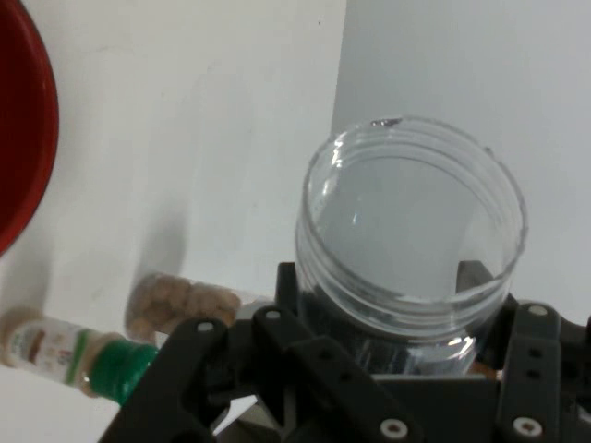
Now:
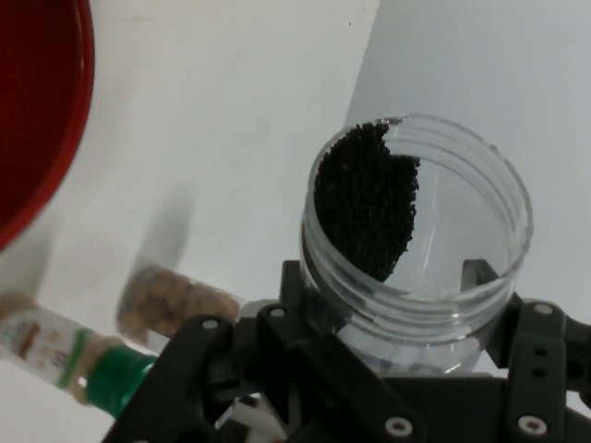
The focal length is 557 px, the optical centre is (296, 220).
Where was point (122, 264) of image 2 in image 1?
[123, 274]
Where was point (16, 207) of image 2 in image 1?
[1, 220]
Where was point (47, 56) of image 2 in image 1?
[12, 85]
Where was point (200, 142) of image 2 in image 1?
[184, 153]
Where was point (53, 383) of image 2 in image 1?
[62, 381]
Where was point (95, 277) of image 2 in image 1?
[98, 288]
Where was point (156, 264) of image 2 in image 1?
[157, 271]
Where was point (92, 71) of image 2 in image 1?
[54, 93]
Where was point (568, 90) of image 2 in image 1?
[546, 57]
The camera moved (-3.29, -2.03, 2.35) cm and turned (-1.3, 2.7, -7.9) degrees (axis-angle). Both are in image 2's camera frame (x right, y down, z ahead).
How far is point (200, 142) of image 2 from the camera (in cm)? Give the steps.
Same point in image 1: (184, 153)
Lens distortion: small
Corrected for the turn = (184, 153) rotated by (1.3, -2.7, 7.9) degrees = (167, 123)
Disparity in x = 167 - 200 = -33 px
Pixels from centre = 167 - 296 = -129 px
Depth = (focal length × move right - pixels from centre × move ahead) / disparity = (557 × (-3.29) - (-129) × 2.35) / (-33) = (-1832.53 - (-303.15)) / (-33) = -1529.38 / (-33) = 46.3 cm
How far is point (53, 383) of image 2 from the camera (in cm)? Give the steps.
Same point in image 1: (62, 381)
Lens distortion: small
Corrected for the turn = (62, 381) rotated by (1.3, -2.7, 7.9) degrees = (12, 335)
Disparity in y = 335 - 383 = -48 px
Pixels from centre = 335 - 220 = 115 px
Depth = (focal length × move down - pixels from centre × move ahead) / disparity = (557 × (-2.03) - 115 × 2.35) / (-48) = (-1130.71 - 270.25) / (-48) = -1400.96 / (-48) = 29.2 cm
